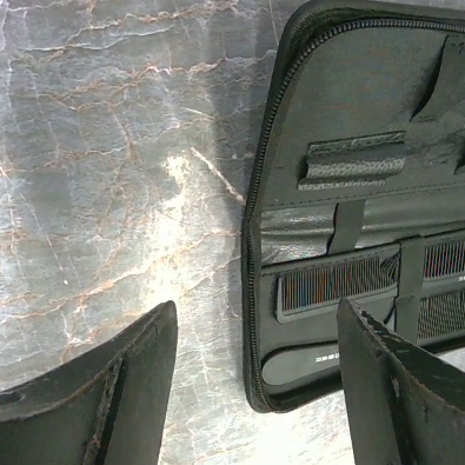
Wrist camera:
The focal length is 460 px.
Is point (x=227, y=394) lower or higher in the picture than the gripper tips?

Lower.

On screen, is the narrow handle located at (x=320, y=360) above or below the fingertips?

Below.

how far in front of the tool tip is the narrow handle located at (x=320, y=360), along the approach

1.7 in.

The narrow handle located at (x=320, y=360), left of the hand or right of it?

Right.

